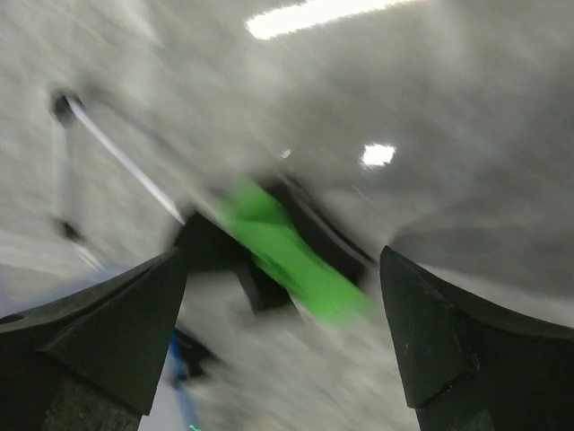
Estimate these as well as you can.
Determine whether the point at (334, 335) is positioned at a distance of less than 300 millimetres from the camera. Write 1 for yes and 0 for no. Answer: 1
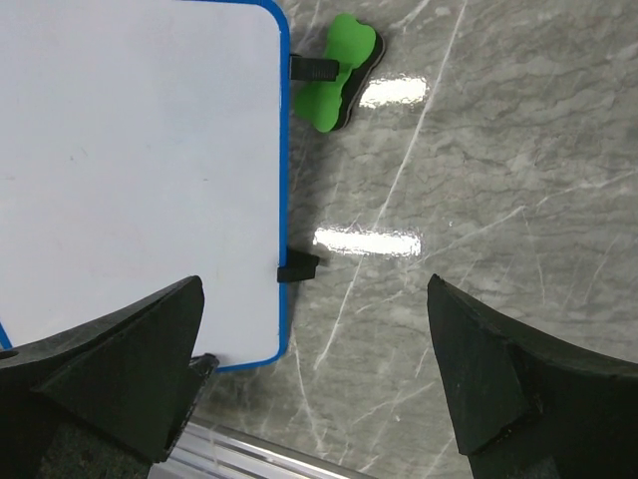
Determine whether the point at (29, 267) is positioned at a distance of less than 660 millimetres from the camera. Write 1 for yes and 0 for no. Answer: 1
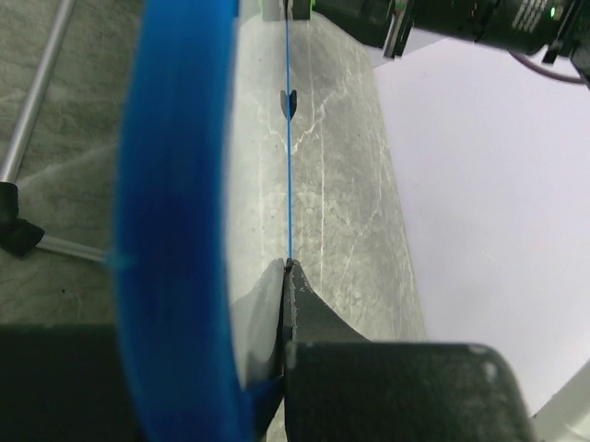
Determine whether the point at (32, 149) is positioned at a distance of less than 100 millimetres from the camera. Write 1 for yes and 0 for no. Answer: 0
